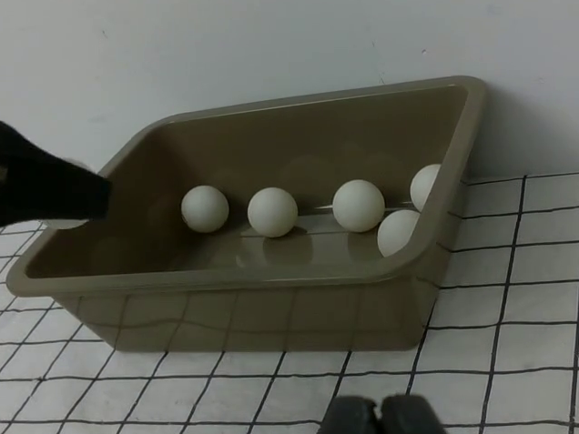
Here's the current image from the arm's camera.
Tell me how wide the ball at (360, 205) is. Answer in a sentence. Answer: The ball at (360, 205) measures 3.9 cm across.
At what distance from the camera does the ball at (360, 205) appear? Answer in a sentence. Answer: The photo places the ball at (360, 205) at a depth of 61.2 cm.
